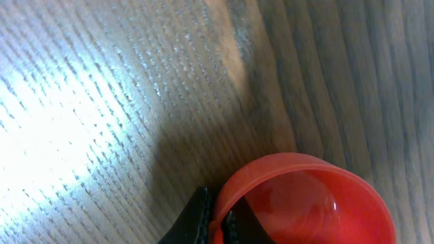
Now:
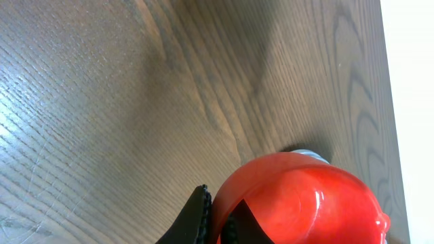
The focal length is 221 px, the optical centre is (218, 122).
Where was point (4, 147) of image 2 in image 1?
out of view
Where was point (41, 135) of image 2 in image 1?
out of view
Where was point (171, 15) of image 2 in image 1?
[330, 137]
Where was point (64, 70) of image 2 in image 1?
[116, 222]
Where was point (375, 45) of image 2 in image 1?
out of view
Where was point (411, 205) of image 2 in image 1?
out of view
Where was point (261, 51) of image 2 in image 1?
out of view
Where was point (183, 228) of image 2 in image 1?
on the gripper
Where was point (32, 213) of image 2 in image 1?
out of view
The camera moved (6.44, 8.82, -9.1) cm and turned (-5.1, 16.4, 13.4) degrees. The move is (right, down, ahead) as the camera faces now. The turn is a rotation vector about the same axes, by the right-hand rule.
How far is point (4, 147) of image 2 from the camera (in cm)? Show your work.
Match in image 1: out of view, so can't triangulate
Depth ~ 16.7 cm
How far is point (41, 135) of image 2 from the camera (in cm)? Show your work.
Match in image 1: out of view, so can't triangulate
Depth ~ 17.7 cm
